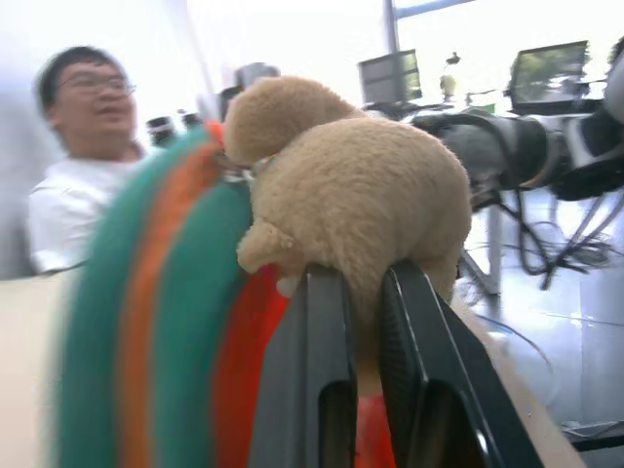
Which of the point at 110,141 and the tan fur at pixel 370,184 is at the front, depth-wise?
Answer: The tan fur at pixel 370,184 is closest.
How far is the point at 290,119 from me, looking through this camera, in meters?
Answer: The camera is 0.104 m from the point at 290,119.
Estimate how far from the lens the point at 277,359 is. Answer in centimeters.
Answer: Roughly 6.3 cm from the viewpoint.
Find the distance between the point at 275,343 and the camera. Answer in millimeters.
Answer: Close to 65 mm.
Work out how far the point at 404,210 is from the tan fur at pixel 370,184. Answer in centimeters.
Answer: roughly 0.9 cm
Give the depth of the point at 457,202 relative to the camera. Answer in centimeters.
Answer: Maybe 9.8 cm.
